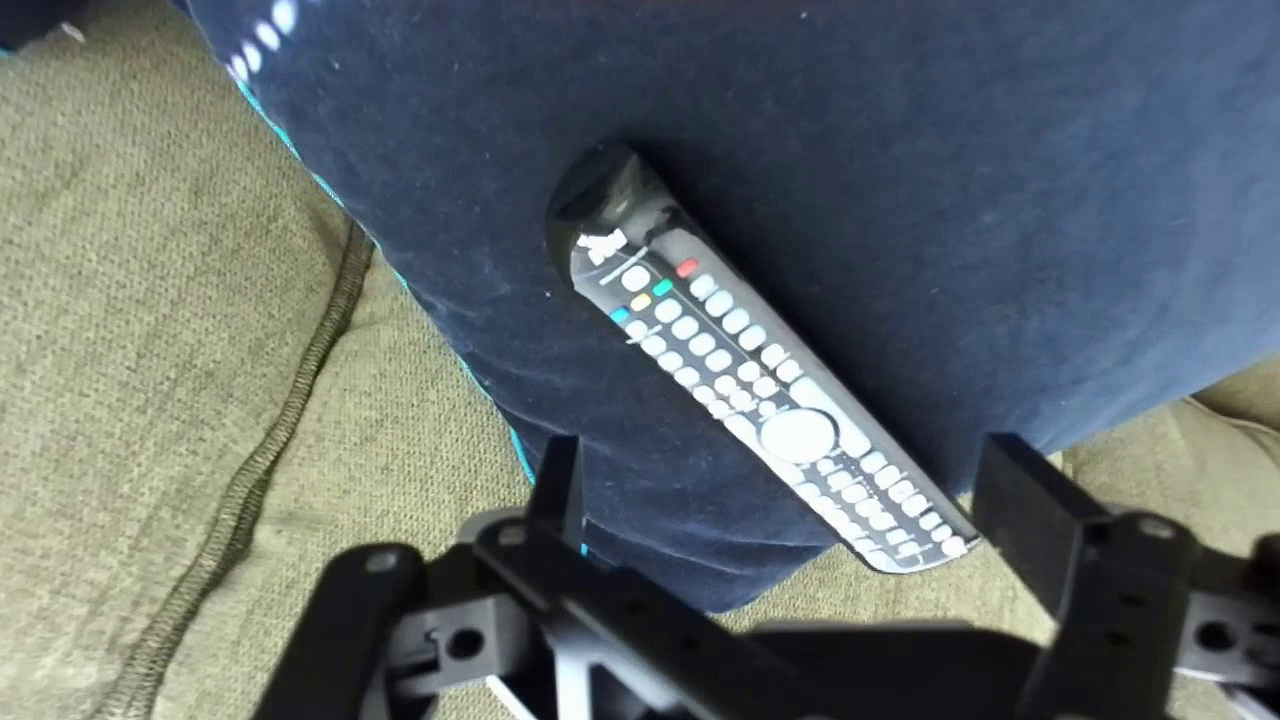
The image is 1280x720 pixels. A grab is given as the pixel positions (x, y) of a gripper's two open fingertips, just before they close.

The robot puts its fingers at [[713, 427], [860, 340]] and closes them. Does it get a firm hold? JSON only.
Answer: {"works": true}

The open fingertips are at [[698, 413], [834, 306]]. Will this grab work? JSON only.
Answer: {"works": true}

